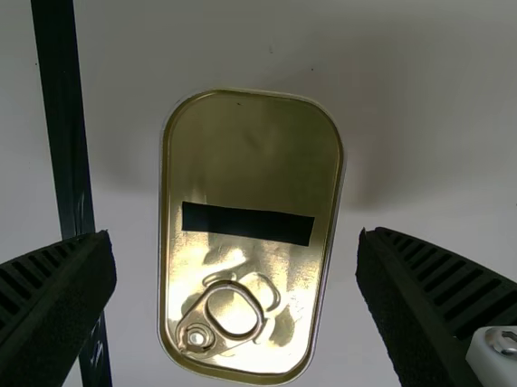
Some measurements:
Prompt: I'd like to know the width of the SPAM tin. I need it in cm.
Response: I'd estimate 5.9 cm.

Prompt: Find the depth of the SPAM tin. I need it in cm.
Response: Roughly 11.2 cm.

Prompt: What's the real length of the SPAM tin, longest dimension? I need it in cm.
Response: 10.1 cm, roughly.

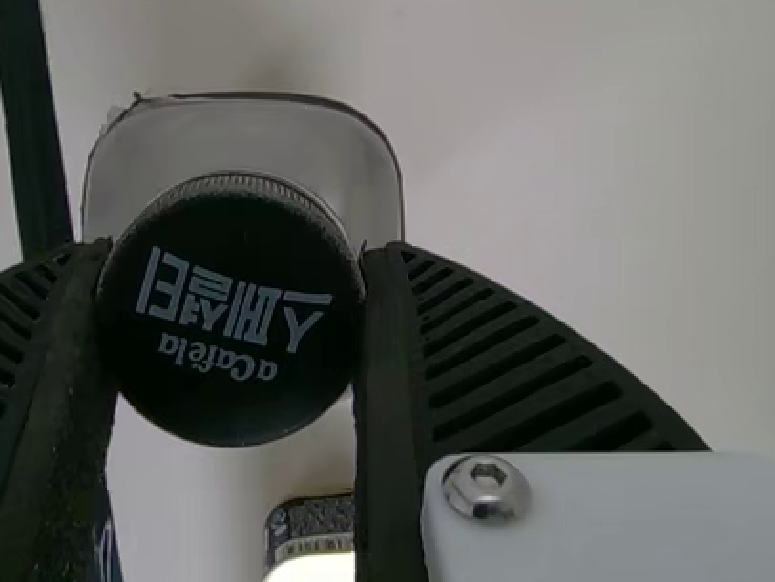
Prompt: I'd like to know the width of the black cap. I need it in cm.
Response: I'd estimate 3.7 cm.

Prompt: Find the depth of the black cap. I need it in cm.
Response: Roughly 10.6 cm.

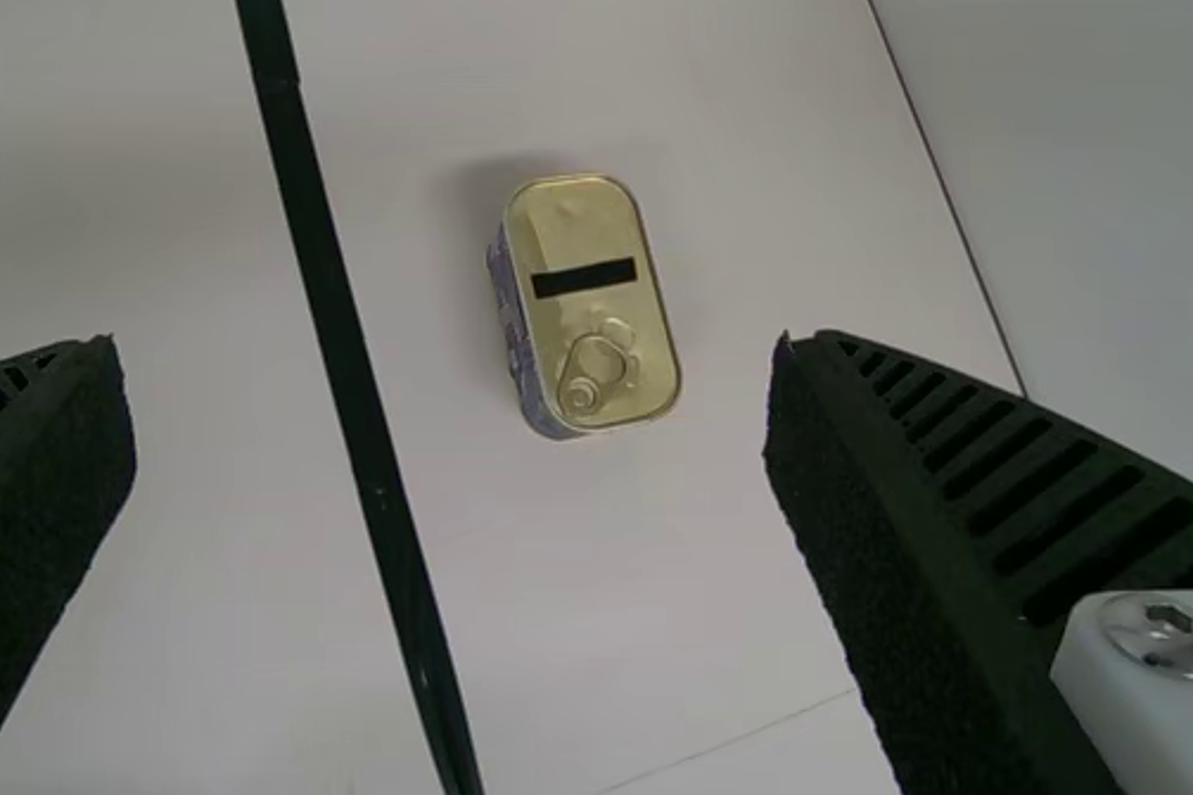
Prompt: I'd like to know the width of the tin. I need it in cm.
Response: I'd estimate 6.4 cm.

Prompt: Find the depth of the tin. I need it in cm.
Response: Roughly 36.1 cm.

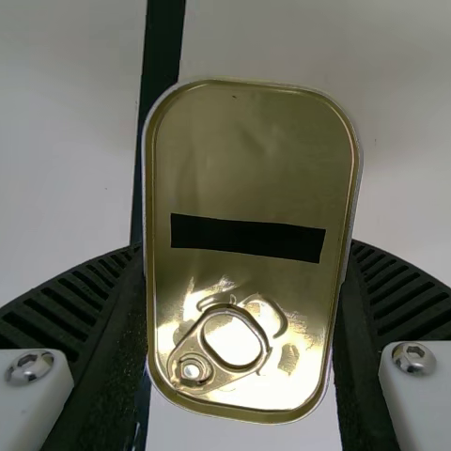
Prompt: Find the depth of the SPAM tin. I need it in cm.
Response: Roughly 9.3 cm.

